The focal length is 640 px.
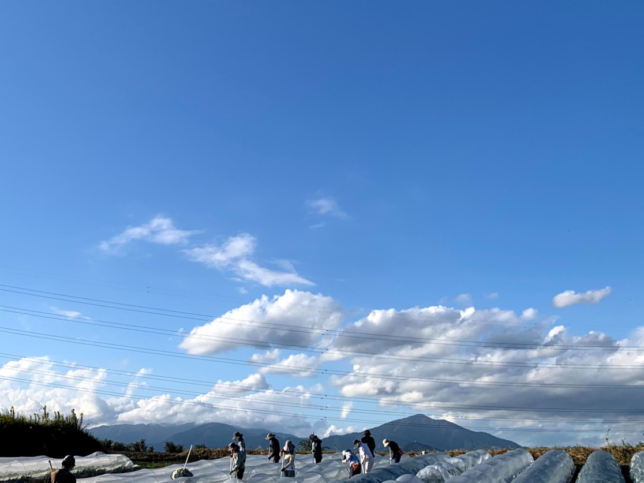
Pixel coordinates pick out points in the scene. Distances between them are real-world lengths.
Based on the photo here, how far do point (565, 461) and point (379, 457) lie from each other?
7.93 meters

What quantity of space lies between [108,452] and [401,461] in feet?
71.1

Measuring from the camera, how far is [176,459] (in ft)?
126

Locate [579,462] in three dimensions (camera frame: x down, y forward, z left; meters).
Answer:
(11.15, 34.83, -12.79)

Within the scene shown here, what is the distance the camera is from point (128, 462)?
29.8 meters

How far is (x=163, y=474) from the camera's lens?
22.9 metres

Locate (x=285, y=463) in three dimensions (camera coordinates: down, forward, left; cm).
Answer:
(834, 2452, 149)

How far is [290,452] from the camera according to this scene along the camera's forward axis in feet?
80.2

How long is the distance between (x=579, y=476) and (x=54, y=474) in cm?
1824

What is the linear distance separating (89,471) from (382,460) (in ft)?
42.7

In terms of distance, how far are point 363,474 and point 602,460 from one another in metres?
14.6

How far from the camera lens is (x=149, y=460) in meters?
37.6

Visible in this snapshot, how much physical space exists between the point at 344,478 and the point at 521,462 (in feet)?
34.8

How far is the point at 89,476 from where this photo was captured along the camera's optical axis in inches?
1077

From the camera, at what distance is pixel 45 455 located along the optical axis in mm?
35405

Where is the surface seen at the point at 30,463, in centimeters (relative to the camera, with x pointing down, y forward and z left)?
(952, 2671, 1250)

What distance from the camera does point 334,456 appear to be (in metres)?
32.7

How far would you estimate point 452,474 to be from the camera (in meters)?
24.1
